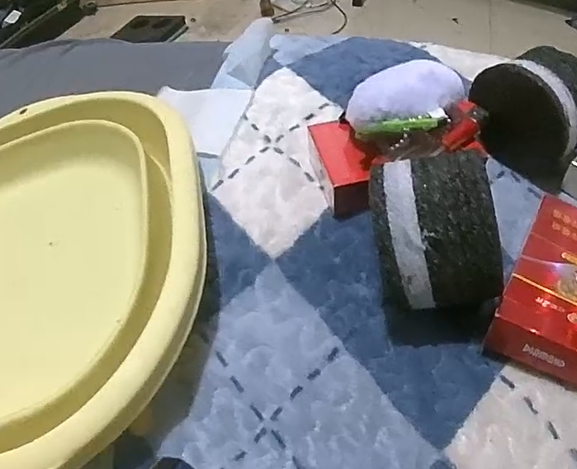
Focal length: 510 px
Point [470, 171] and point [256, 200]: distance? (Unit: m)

0.129 m

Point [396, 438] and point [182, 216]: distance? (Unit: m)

0.144 m

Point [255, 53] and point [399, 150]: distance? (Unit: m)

0.185 m

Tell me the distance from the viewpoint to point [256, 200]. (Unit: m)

0.295 m

